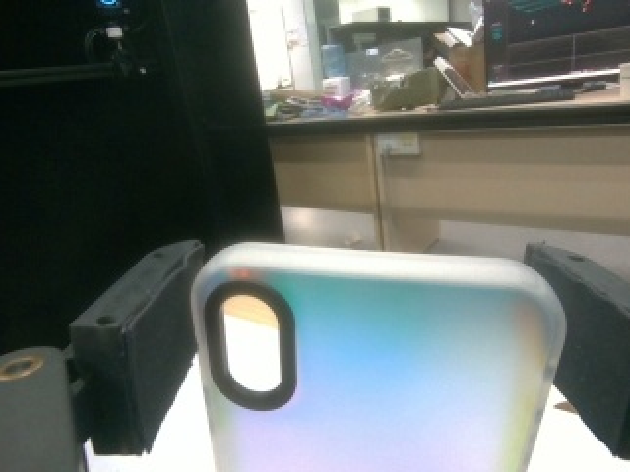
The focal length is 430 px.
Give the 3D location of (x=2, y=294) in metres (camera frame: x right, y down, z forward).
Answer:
(-0.810, 0.151, 1.116)

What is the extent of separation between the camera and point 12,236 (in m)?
1.131

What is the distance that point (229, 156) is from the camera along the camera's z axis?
4.931 ft

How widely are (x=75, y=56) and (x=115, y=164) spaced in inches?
12.74

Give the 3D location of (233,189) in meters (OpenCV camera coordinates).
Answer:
(-0.294, -0.167, 1.551)

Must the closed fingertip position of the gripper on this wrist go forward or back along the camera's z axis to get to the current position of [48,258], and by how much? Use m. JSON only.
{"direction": "forward", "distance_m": 1.092}

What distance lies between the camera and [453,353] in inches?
3.14

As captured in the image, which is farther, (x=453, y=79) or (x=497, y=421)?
(x=453, y=79)

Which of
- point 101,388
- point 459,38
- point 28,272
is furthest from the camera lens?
point 459,38

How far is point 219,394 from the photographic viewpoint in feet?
0.297

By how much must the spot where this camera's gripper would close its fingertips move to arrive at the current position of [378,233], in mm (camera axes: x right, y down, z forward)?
(270, -19, 1757)

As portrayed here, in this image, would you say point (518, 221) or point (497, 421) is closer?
point (497, 421)

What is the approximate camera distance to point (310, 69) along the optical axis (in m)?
4.331

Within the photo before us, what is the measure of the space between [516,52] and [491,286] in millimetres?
1852

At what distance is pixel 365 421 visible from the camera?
87 mm

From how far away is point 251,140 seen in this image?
143.5cm

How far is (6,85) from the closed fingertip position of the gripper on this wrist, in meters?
1.321

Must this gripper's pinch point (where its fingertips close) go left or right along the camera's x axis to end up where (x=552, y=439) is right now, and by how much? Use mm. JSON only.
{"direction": "right", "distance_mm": 169}

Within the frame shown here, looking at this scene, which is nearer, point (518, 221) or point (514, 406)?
point (514, 406)

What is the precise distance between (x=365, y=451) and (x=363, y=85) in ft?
6.415

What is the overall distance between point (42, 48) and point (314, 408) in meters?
1.440

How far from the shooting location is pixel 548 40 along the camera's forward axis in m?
1.549

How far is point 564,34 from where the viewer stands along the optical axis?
151.7 cm

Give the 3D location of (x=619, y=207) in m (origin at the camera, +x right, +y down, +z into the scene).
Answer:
(0.983, -0.092, 1.358)

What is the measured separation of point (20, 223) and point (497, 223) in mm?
1531

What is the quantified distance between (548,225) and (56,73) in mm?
1625

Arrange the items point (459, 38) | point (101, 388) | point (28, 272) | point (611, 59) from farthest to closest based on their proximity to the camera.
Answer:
point (459, 38) > point (611, 59) > point (28, 272) > point (101, 388)
